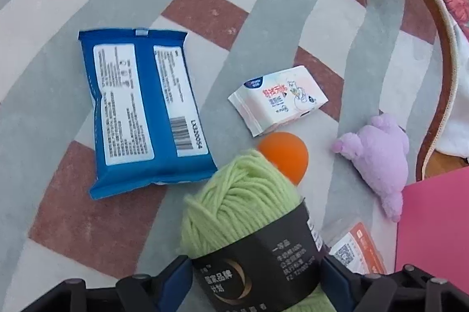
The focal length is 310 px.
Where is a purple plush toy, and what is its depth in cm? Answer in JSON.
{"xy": [378, 149], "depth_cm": 27.2}
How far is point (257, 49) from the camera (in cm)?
27.1
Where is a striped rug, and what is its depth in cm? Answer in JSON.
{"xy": [12, 223], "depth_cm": 13.9}
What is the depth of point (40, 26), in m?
0.168
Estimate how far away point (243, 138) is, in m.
0.236
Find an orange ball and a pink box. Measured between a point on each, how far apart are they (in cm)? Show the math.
Orange ball: pixel (283, 149), depth: about 21.0 cm
Pink box: pixel (460, 230), depth: about 24.3 cm
Gap in the image plane: about 19.0 cm
Depth gap = 24.3 - 21.0 = 3.3 cm
Total distance = sqrt(gap in the image plane^2 + depth gap^2) = sqrt(19.0^2 + 3.3^2) = 19.3 cm
